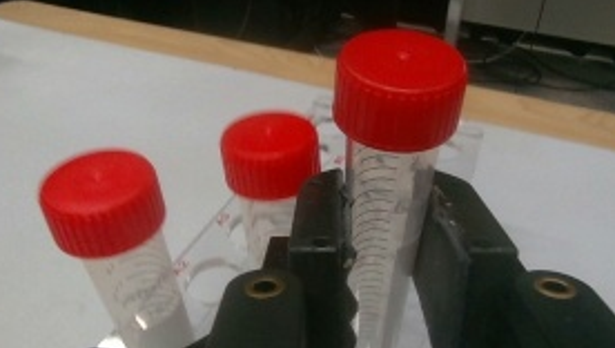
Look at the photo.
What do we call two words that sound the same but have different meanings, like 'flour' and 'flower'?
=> They are called homophones.
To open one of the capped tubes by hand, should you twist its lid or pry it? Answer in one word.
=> Twist
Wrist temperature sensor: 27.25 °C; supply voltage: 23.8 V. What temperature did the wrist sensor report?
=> 27.25 °C
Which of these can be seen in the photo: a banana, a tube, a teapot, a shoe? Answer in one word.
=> Tube
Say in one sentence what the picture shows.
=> A black gripper is around a clear tube with a red cap, with two more red-capped tubes and a clear rack on a pale tabletop.
From where this photo was taken, how far away is the red screw cap seen at <399, 88>? Roughly is fine. Don't use digits.
=> two inches
